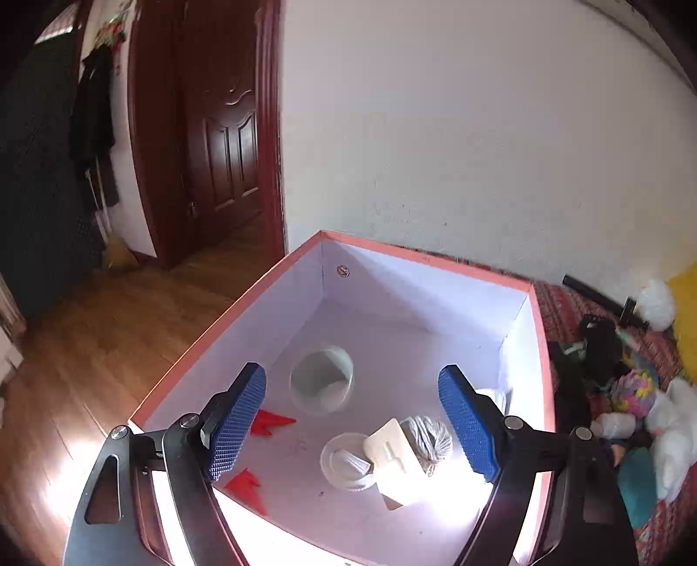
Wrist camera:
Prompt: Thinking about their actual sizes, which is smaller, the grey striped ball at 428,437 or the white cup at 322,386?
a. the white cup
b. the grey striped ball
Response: b.

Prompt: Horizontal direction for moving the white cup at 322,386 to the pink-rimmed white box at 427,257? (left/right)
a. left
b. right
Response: b.

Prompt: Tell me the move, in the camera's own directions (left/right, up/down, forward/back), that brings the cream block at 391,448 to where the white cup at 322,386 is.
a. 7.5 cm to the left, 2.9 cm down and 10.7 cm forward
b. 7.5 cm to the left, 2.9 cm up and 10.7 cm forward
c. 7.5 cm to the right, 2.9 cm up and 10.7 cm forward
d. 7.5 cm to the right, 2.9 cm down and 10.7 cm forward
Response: b.

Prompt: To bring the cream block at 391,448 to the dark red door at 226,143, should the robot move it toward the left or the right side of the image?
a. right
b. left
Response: b.

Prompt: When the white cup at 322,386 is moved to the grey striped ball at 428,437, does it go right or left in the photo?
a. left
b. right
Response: b.

